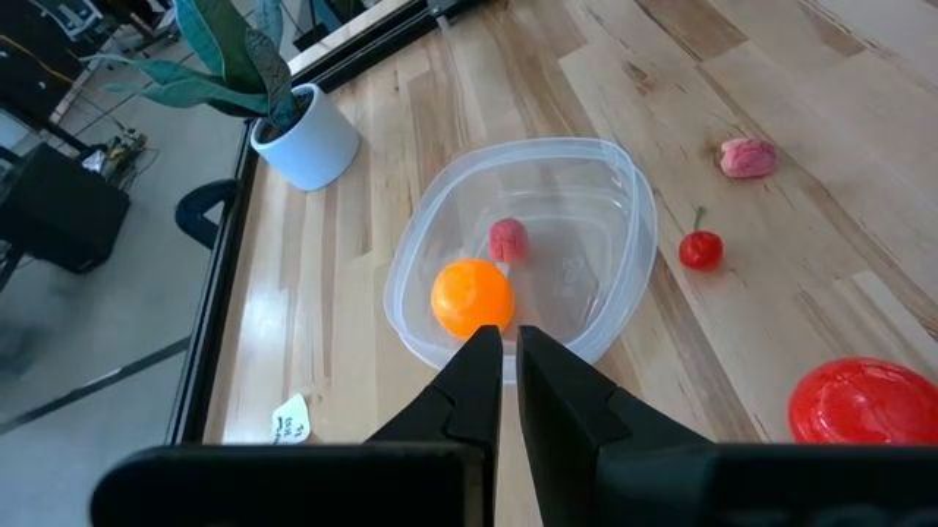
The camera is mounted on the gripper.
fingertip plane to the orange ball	175mm
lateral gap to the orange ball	left by 11mm
